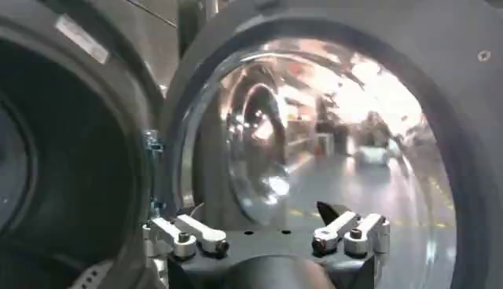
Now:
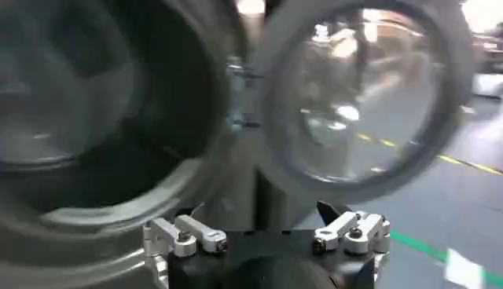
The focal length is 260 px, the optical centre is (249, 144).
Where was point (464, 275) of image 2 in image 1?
out of view
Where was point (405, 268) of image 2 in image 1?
out of view
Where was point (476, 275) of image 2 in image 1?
out of view
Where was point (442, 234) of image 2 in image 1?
out of view
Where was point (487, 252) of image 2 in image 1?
out of view
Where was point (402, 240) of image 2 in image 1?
out of view
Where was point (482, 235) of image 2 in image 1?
out of view
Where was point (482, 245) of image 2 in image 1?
out of view
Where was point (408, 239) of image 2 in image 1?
out of view
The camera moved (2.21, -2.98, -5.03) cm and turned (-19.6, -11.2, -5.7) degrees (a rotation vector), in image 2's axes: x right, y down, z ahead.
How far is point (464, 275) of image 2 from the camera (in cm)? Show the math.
Same point in image 1: out of view, so can't triangulate
Estimated depth ≈ 84.6 cm
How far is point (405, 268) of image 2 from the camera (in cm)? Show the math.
Same point in image 1: out of view, so can't triangulate
Estimated depth ≈ 86.7 cm
